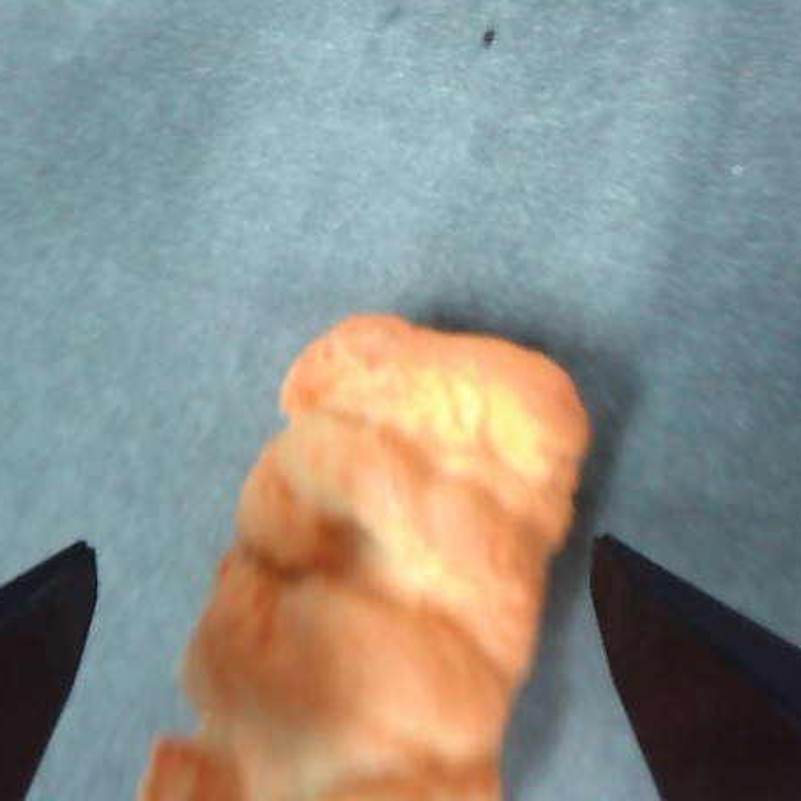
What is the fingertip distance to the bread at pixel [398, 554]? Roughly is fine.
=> 1 cm
